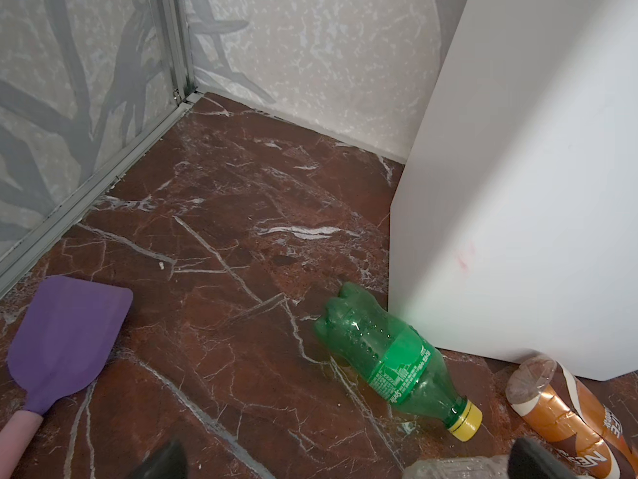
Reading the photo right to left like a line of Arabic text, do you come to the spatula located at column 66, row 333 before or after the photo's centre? after
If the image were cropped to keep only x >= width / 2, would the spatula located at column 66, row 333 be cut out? yes
